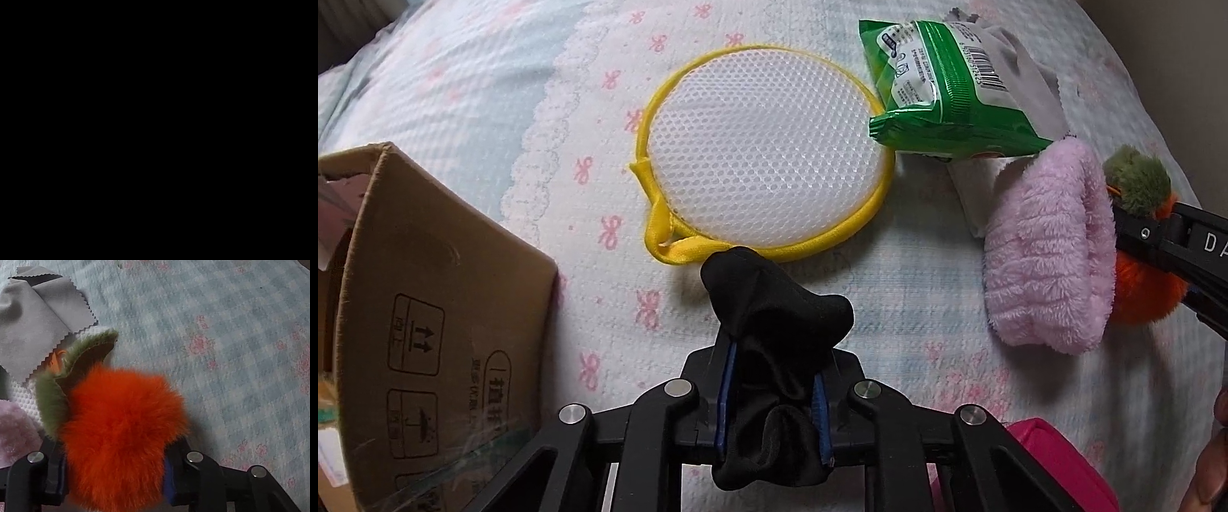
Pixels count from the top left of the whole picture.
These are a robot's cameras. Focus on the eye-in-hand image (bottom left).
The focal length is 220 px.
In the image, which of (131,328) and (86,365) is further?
(131,328)

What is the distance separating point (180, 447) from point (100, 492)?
0.037 m

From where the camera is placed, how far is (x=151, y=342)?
0.147 metres

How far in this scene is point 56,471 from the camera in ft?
0.233

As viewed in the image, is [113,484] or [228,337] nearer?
[113,484]

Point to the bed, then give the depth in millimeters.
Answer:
(219, 294), 151 millimeters

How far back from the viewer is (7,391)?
0.482 feet

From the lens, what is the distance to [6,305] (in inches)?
5.18

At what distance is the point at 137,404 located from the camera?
0.089 m

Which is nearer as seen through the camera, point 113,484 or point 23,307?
point 113,484

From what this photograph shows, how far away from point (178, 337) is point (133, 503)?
0.108m

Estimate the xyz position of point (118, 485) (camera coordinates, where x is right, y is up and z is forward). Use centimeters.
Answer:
(-1.2, -3.8, 7.7)

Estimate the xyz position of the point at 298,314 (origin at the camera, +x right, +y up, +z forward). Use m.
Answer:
(0.119, 0.051, 0.142)

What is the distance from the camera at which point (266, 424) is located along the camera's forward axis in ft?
0.424

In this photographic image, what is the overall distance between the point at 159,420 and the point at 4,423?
0.084 metres

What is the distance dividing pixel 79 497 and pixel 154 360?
0.096 meters

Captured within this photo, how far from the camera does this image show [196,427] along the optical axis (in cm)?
13.3

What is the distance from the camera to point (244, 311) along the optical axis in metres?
0.147

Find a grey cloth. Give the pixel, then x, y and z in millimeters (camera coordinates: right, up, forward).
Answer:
[30, 326], at (-92, 43, 139)
